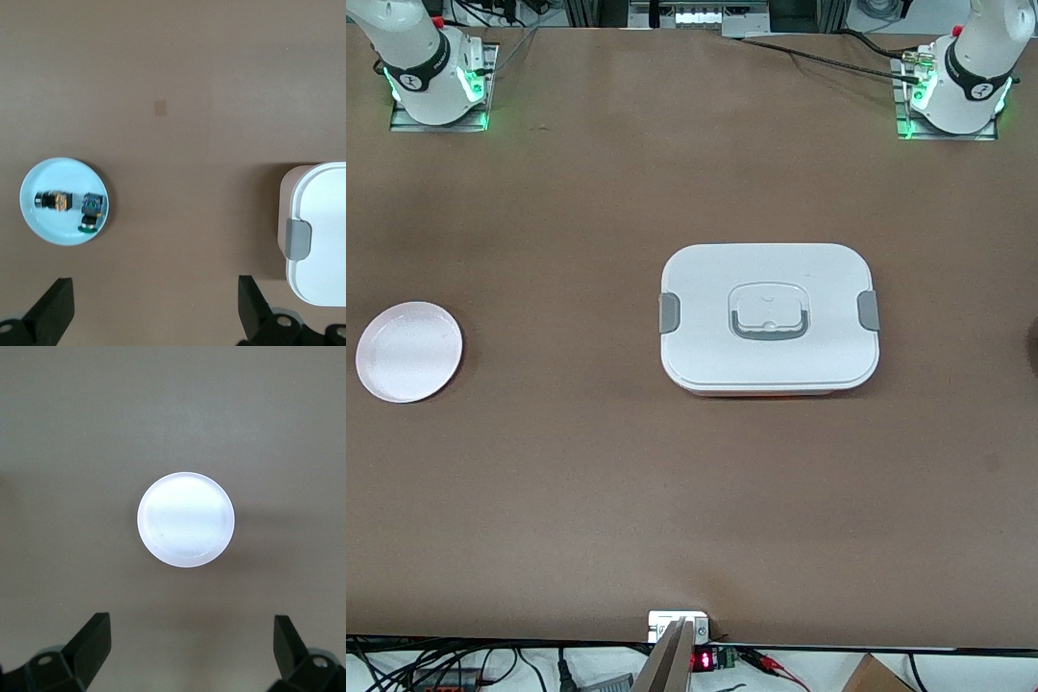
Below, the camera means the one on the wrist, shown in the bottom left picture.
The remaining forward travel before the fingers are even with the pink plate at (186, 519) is 39.0 centimetres.
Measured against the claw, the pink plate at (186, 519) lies left.
